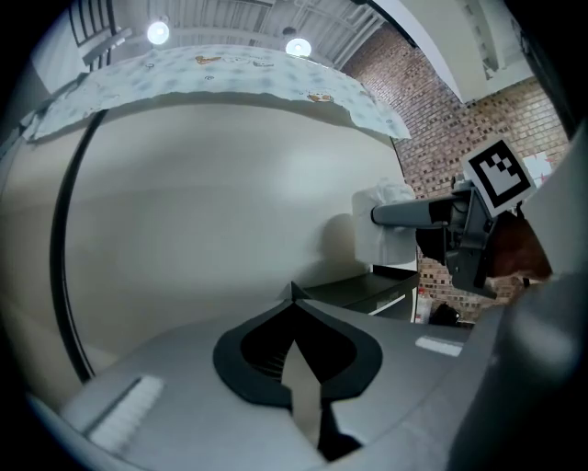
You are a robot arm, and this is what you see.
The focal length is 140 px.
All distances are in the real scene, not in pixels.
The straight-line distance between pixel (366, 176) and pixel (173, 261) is 407 millimeters.
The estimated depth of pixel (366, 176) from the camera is 294 millimeters.
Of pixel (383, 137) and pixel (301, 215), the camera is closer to pixel (301, 215).
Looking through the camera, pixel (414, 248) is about 148 millimeters away.
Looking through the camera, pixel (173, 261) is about 155 millimeters away.
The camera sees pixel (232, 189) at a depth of 194 millimeters.
